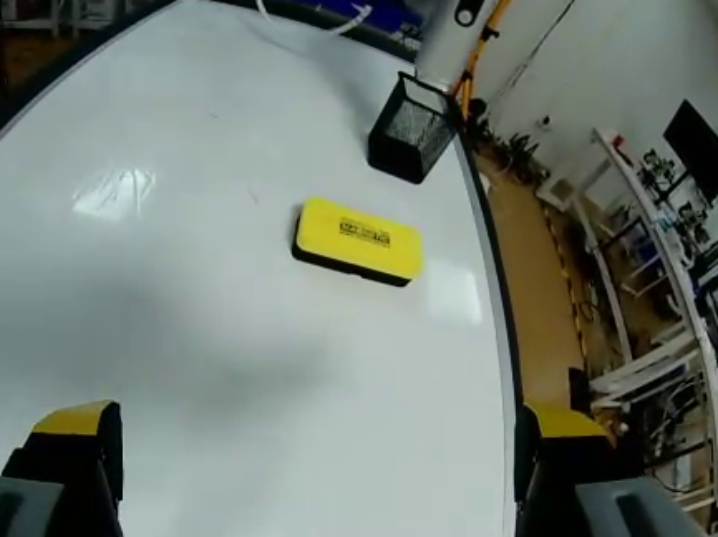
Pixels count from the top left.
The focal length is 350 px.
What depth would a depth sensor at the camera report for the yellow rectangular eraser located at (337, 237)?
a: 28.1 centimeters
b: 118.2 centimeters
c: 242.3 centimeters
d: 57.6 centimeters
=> a
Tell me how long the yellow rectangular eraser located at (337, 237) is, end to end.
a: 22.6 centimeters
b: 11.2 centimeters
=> b
